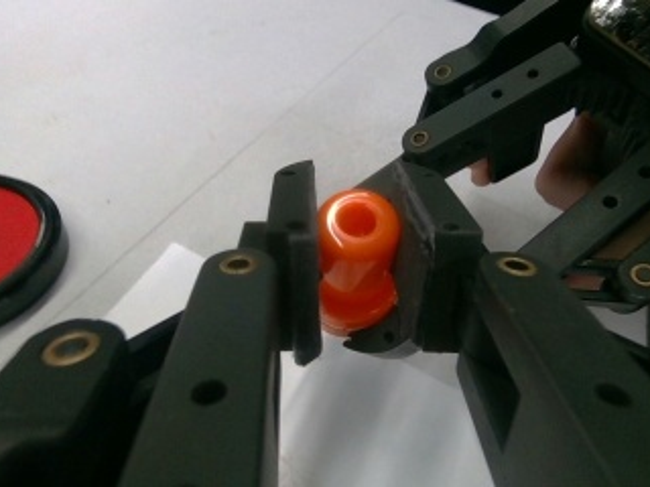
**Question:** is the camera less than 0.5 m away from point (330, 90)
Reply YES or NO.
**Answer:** YES.

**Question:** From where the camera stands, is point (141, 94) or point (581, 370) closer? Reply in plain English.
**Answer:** It's point (581, 370).

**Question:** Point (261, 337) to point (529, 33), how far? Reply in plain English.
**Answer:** Close to 0.117 m.

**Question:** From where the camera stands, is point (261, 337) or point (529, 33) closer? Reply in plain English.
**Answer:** That would be point (261, 337).

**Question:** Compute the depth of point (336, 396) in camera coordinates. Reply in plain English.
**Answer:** Maybe 0.148 m.

